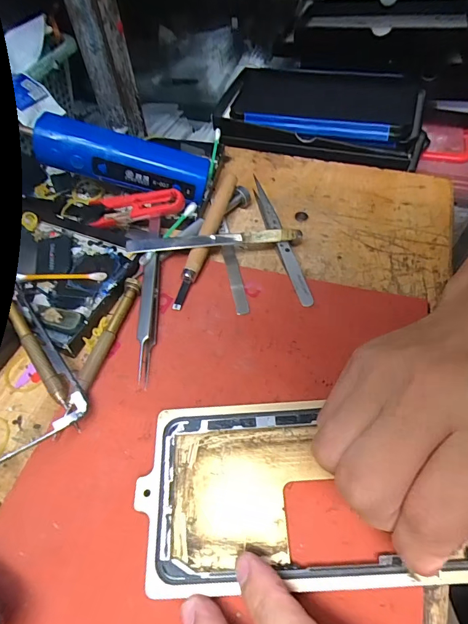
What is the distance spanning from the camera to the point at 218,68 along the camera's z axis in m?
0.623

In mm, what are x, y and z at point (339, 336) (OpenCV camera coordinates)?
(68, 16, 245)

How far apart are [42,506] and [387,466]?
168 millimetres

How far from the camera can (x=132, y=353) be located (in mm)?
243

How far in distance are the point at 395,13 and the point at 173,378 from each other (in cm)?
47.4

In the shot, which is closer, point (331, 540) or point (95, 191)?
point (331, 540)

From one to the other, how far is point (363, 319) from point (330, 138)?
0.200 meters

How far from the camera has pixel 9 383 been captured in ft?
0.788

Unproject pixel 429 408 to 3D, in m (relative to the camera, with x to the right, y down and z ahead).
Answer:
(0.072, 0.036, 0.141)

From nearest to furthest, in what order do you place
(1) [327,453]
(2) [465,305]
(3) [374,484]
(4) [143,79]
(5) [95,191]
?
(3) [374,484] < (1) [327,453] < (2) [465,305] < (5) [95,191] < (4) [143,79]

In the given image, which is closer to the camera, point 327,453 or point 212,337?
point 327,453

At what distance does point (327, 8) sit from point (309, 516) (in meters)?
0.532

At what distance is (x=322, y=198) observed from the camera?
1.084 ft

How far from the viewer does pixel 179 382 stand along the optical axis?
23.1cm

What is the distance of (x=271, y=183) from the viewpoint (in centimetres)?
34.5

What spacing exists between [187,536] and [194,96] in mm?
626

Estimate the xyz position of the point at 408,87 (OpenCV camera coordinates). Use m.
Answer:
(0.175, -0.225, 0.381)

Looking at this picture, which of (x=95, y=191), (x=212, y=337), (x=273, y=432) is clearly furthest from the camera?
(x=95, y=191)

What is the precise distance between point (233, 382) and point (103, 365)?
0.272ft

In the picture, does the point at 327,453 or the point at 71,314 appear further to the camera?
the point at 71,314

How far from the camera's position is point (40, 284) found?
28.2cm

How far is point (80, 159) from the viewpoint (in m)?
0.286

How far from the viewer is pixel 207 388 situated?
0.228 m
